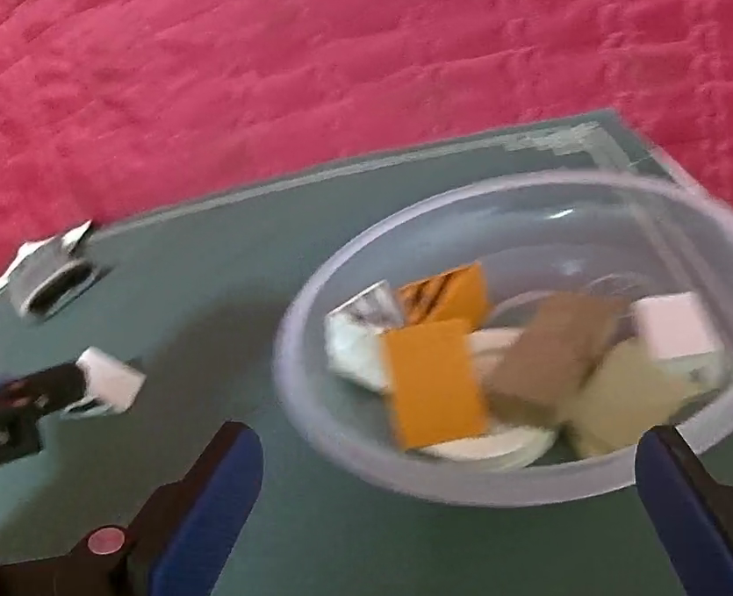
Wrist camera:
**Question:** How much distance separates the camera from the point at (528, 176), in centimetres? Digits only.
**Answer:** 30.7

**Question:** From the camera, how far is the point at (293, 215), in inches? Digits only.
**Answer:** 18.1

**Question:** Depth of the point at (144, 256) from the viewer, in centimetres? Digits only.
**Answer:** 49.4

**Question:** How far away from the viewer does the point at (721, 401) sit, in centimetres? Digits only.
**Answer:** 13.5

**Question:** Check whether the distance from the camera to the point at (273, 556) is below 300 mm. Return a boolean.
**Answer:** true

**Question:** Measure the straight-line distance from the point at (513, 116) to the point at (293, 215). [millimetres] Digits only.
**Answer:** 244

